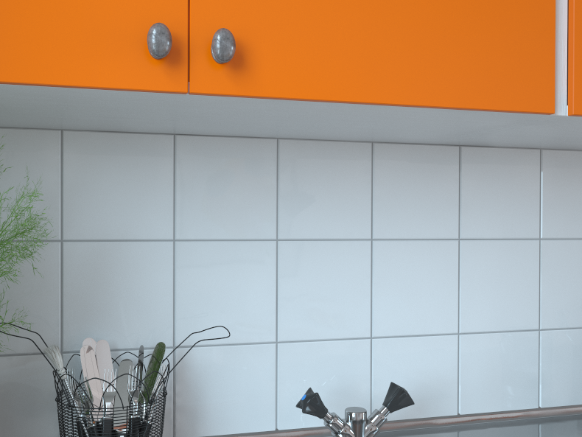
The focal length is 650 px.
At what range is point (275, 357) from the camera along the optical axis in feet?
3.88

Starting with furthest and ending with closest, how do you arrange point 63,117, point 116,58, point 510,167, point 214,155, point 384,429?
point 510,167 → point 384,429 → point 214,155 → point 63,117 → point 116,58

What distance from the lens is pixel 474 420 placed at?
1.29 metres

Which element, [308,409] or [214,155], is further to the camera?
[214,155]

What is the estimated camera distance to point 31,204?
3.49 feet

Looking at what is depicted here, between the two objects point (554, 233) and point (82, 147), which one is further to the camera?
point (554, 233)

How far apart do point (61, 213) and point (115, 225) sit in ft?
0.29

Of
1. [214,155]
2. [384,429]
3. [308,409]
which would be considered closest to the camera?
[308,409]

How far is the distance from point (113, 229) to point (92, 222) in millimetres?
36

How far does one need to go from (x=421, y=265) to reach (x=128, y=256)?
555 mm

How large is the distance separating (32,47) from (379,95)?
426 millimetres

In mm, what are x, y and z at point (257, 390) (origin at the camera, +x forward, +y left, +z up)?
(1173, 61, -311)

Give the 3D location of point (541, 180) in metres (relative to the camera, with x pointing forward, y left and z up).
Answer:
(1.36, -0.51, 0.08)

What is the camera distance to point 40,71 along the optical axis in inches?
28.8

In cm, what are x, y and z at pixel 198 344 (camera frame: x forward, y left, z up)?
(114, 16, -22)

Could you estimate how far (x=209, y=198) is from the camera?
1150 mm

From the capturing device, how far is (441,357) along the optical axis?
1284mm

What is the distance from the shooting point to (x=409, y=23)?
0.87 metres

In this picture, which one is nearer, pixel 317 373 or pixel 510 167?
pixel 317 373

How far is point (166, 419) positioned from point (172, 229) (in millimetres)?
331

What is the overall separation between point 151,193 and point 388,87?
1.54 ft

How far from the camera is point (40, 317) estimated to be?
1.07m

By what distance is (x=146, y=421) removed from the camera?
0.99 m
